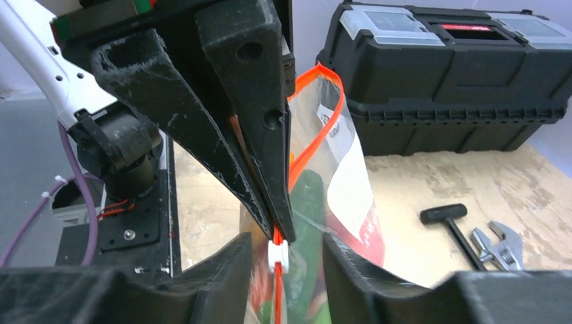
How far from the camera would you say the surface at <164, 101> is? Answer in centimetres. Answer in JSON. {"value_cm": 9.0}
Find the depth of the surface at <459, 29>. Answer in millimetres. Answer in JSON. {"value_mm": 456}
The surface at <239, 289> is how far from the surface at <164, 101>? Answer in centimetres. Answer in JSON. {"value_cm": 6.4}
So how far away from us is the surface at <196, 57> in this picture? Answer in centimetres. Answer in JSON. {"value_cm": 9.0}
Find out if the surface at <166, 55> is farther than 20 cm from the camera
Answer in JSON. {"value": false}
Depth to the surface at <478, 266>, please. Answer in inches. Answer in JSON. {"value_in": 15.4}
